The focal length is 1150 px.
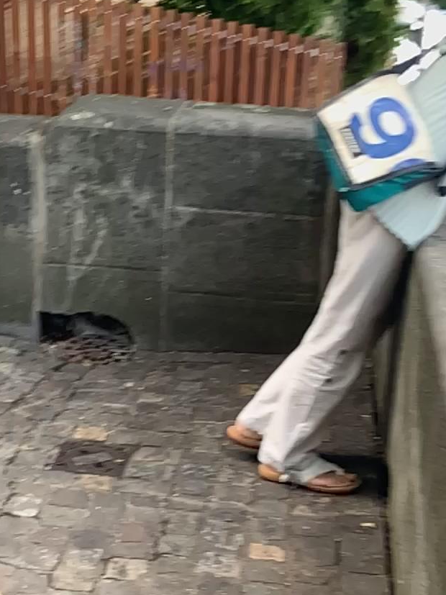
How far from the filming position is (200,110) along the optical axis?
3.97 metres

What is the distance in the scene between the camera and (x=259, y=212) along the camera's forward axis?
156 inches

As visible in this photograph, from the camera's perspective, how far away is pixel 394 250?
271cm

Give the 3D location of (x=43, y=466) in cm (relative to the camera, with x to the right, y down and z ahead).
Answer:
(-49, 47, 315)

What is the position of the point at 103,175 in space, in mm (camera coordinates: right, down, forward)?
(-414, -424, 3965)

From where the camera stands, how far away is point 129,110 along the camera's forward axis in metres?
3.97

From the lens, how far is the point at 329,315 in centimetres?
293

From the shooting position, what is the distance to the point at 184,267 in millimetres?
4034

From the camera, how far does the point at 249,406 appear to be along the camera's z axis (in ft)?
10.7

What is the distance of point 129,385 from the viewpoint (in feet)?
12.3

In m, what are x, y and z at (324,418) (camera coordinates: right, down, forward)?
(0.27, 0.33, 3.14)

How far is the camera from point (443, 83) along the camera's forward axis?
2.66 metres
